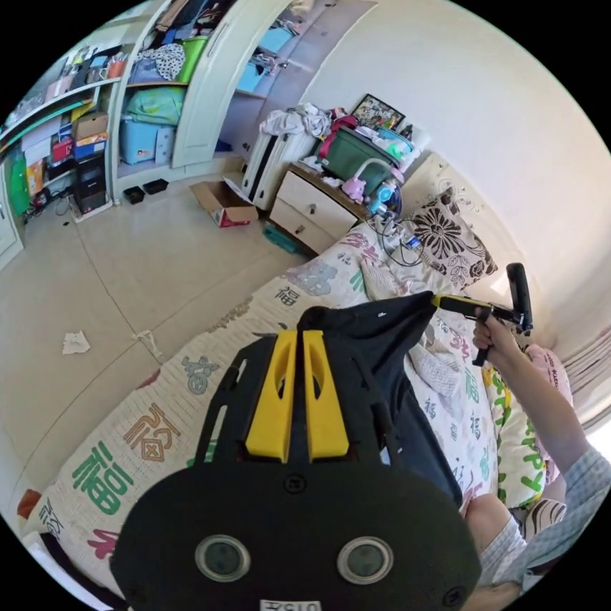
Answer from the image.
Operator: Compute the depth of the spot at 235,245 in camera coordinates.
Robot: I'd say 114.2 centimeters.
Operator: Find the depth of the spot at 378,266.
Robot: 72.2 centimeters from the camera.
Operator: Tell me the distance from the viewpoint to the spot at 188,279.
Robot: Looks like 87.8 centimeters.
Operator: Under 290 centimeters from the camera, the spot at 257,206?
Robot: Yes.
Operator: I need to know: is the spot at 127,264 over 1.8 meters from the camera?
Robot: No.
